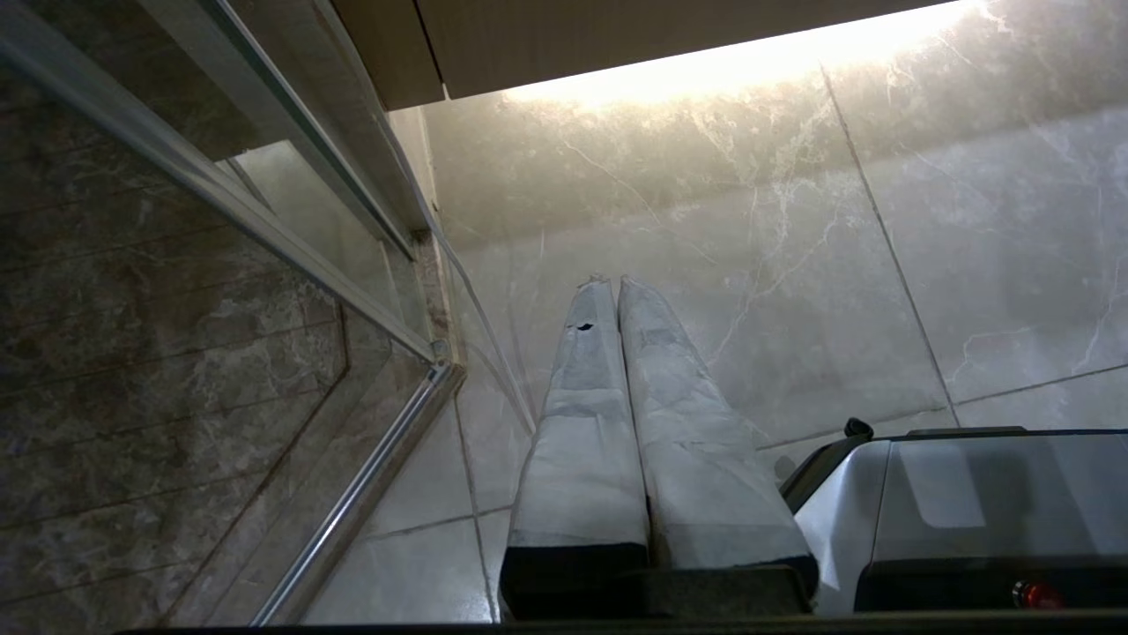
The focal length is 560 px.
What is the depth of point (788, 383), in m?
0.667
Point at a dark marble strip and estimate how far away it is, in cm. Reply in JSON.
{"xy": [287, 364], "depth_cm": 65.0}
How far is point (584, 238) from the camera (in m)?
0.715
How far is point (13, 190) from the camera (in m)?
0.719
